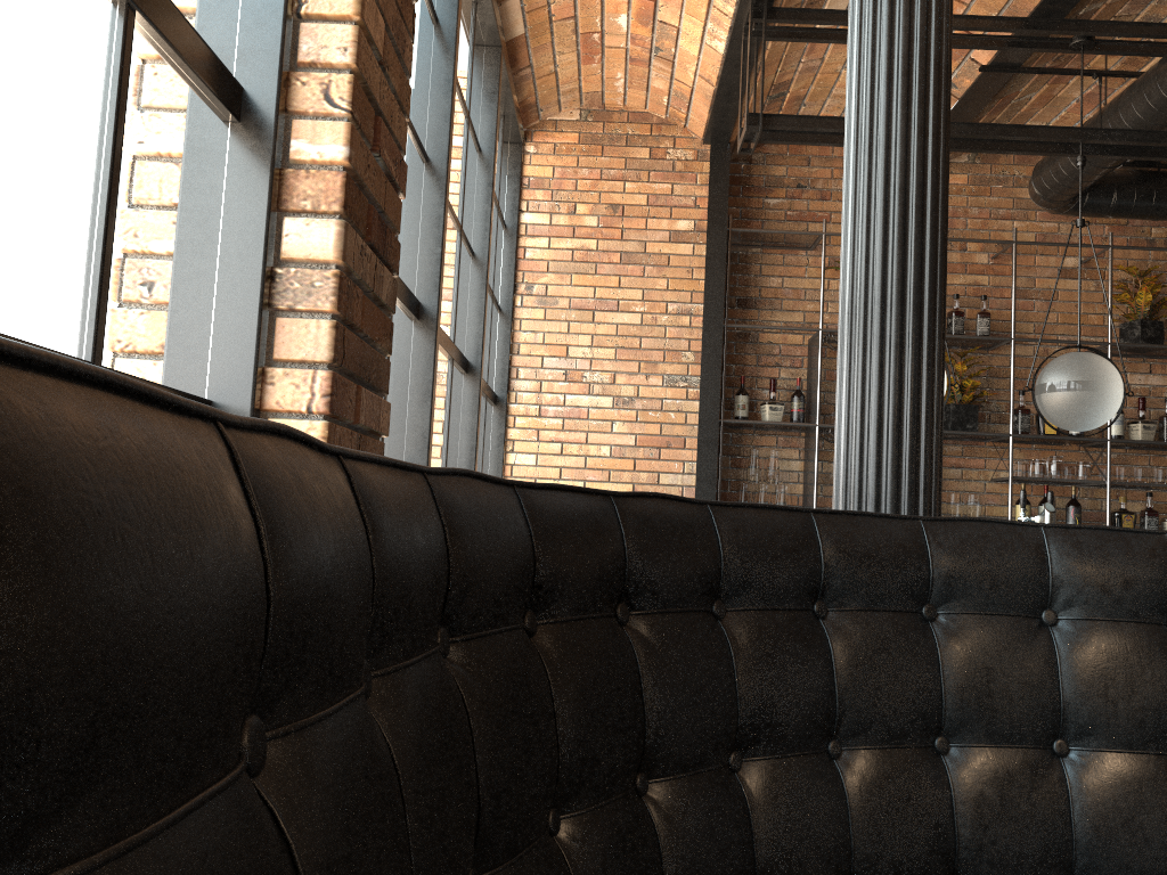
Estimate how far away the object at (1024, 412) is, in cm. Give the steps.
Opposite edges: (1023, 389), (1022, 434)
Physical size ≈ 27.3 cm
Apparent size = √((1023 − 1022)² + (434 − 389)²) = 45 px
Focal length ≈ 1010 px
Depth = focal length × physical size ÷ apparent size = 1010 × 27.3 ÷ 45 = 612.7 cm
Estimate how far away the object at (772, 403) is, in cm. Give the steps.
Opposite edges: (772, 377), (772, 422)
Physical size ≈ 27.1 cm
Apparent size = 422 − 377 = 45 px
Depth = focal length × physical size ÷ apparent size = 1010 × 27.1 ÷ 45 = 608.2 cm
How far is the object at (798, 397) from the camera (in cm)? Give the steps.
Opposite edges: (798, 377), (797, 422)
Physical size ≈ 27.6 cm
Apparent size = √((798 − 797)² + (422 − 377)²) = 45 px
Depth = focal length × physical size ÷ apparent size = 1010 × 27.6 ÷ 45 = 619.5 cm
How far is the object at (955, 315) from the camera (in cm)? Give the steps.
Opposite edges: (956, 293), (956, 336)
Physical size ≈ 26.1 cm
Apparent size = 336 − 293 = 43 px
Depth = focal length × physical size ÷ apparent size = 1010 × 26.1 ÷ 43 = 613.0 cm
